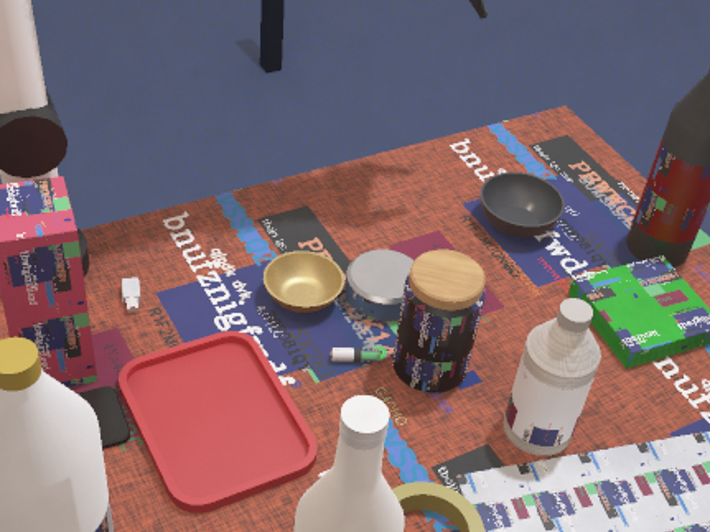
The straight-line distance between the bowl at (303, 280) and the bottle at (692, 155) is 17.4 in.
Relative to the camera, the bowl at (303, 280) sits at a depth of 45.4 in.
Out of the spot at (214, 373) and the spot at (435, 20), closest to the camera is the spot at (214, 373).
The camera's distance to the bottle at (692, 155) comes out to 44.1 in.
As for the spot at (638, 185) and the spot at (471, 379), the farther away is the spot at (638, 185).
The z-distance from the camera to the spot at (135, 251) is 46.1 in.
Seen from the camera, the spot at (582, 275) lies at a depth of 45.9 in.
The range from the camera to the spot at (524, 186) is 50.4 in.
